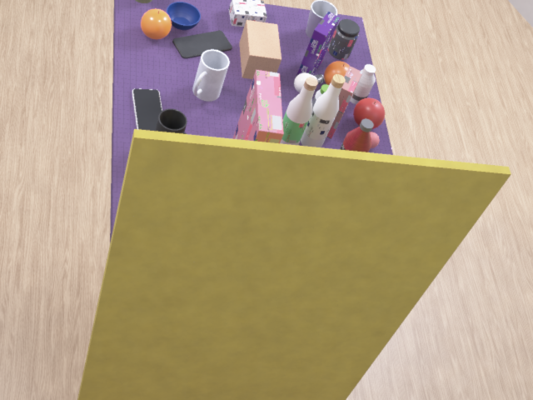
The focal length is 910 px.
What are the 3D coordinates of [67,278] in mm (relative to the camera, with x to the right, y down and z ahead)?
(-652, 258, 2976)

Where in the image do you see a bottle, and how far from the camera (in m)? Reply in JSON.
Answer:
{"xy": [298, 113], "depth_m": 2.185}

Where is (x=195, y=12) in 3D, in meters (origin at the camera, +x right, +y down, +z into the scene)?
(-0.195, -0.515, 2.488)

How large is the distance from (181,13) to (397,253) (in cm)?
95.4

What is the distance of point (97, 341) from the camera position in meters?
2.206

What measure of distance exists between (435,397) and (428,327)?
27.0 centimetres

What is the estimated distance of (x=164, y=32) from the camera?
7.836ft

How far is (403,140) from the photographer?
12.376 feet

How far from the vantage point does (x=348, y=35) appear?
2.490 metres

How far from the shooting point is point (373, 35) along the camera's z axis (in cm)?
414.1

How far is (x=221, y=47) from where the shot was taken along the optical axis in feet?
8.070

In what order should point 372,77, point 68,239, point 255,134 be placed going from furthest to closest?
point 68,239
point 372,77
point 255,134

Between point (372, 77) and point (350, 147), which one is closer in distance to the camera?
point (350, 147)

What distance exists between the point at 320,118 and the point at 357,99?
10.13 inches

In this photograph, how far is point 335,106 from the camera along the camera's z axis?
2.213 metres

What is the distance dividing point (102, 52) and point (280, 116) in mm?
1875

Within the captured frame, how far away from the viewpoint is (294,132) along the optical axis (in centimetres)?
223.1

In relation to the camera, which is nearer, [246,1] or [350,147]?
[350,147]
